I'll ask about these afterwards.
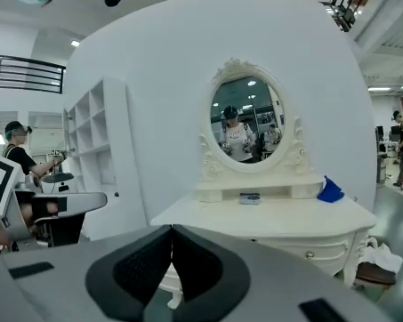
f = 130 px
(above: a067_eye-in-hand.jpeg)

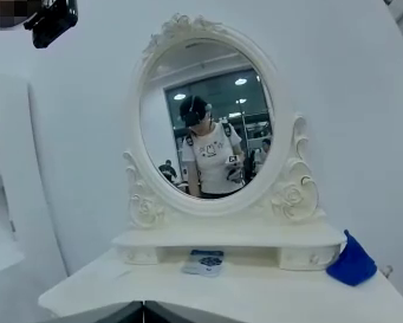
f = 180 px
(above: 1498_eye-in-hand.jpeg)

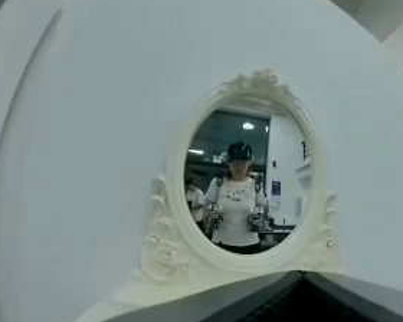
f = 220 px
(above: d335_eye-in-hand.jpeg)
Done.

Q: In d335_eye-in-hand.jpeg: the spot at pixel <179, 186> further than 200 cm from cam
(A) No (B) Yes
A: A
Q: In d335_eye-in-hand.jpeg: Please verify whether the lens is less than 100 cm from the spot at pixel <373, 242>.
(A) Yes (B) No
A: A
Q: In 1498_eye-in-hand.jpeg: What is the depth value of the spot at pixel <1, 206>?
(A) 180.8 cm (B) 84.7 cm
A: B
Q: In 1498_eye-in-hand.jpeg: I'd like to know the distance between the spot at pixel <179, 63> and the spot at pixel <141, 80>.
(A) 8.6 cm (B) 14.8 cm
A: B
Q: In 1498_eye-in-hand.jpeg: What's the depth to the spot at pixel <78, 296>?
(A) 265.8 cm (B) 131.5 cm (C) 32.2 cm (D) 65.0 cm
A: C
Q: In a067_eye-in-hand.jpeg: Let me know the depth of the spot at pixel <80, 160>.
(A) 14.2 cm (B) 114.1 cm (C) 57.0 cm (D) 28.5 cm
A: B
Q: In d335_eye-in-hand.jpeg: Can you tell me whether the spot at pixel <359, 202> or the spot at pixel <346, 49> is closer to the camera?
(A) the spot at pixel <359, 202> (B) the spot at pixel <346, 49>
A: A
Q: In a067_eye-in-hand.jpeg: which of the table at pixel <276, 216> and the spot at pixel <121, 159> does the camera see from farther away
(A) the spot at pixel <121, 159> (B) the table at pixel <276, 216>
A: A
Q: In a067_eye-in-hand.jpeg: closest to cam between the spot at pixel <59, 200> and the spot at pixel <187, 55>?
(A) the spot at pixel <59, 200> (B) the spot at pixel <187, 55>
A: A
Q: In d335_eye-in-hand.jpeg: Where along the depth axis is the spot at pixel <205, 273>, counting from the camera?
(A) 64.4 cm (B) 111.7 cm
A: A
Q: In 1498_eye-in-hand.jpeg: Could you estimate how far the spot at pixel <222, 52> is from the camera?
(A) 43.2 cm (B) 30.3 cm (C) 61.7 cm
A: C
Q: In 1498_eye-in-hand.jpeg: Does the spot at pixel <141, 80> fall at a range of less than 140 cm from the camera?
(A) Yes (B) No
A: A
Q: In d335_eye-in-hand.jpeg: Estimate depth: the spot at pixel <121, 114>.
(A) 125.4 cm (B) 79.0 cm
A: B
